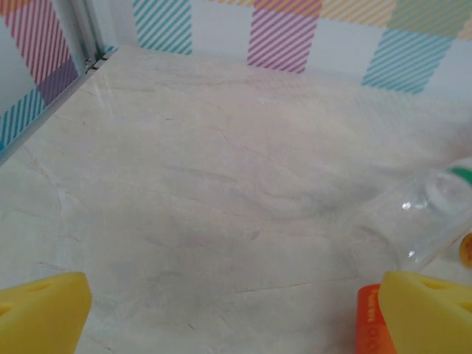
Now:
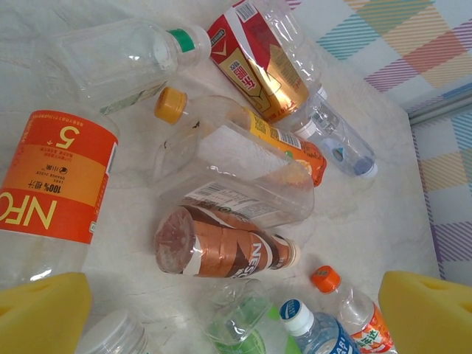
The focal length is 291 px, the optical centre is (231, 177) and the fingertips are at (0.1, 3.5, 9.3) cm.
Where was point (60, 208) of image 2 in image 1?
out of view
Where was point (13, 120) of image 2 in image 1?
[327, 291]
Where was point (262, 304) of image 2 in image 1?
out of view
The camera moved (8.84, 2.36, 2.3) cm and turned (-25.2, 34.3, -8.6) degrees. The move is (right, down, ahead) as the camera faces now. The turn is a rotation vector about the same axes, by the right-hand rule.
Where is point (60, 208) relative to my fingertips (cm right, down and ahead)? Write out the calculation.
Same point in image 1: out of view, so can't triangulate
Depth: about 16.8 cm
Right of the camera = (x - centre x) * depth / focal length = (60 - 231) * 16.8 / 291 = -9.9 cm
Down from the camera = (y - centre y) * depth / focal length = (208 - 177) * 16.8 / 291 = 1.8 cm
Offset = (right, down, depth) - fingertips = (-9.9, 1.8, 16.8) - (0.1, 3.5, 9.3) = (-10.0, -1.7, 7.5) cm
Is that point where the fingertips would close? no
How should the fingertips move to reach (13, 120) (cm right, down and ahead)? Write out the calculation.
Same point in image 1: (327, 291)
Lens distortion: small
Corrected for the turn = (327, 291) rotated by (25.2, -34.3, 8.6) degrees = (137, 153)
Disparity in x = 137 - 13 = 124 px
Pixels from centre = 137 - 231 = -94 px
Depth = (focal length * move right - pixels from centre * move ahead) / disparity = (291 * 8.84 - (-94) * 2.3) / 124 = (2572.44 - (-216.2)) / 124 = 2788.64 / 124 = 22.5 cm
Right of the camera: about -17.1 cm
Down from the camera: about -4.5 cm
Offset = (right, down, depth) - fingertips = (-17.1, -4.5, 22.5) - (0.1, 3.5, 9.3) = (-17.2, -8.0, 13.2) cm
Is that point where the fingertips would close? no
